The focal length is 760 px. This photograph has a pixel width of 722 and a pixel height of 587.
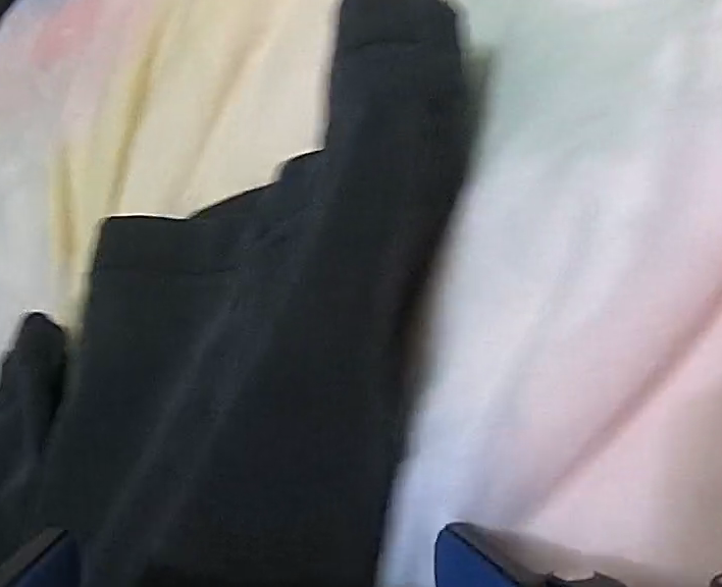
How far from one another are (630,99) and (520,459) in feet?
0.297

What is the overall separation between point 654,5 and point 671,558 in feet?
0.445

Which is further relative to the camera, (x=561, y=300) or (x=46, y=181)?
(x=46, y=181)

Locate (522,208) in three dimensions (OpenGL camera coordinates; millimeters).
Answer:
(40, 22, -186)

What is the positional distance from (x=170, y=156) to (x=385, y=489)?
0.748ft

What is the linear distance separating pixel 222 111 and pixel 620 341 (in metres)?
0.232

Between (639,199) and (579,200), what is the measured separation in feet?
0.054

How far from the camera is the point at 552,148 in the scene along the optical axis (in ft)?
0.614

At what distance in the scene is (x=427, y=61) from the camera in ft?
0.670

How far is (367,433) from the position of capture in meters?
0.182

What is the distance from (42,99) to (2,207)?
0.100 meters

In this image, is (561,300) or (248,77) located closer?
(561,300)

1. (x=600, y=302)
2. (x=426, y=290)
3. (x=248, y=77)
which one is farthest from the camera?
(x=248, y=77)

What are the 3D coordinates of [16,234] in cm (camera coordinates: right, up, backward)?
(-23.3, 4.4, -48.2)

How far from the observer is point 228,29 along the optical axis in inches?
14.06

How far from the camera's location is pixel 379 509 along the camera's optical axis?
0.178 metres

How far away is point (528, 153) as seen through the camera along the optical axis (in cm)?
19.2

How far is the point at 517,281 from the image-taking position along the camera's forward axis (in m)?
0.179

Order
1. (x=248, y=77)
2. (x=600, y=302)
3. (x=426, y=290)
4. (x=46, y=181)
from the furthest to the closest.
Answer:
(x=46, y=181), (x=248, y=77), (x=426, y=290), (x=600, y=302)

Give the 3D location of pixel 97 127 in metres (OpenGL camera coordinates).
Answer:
(-0.160, 0.106, -0.442)

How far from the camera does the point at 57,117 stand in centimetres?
51.8

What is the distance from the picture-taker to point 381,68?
0.671 feet

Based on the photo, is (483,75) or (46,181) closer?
(483,75)
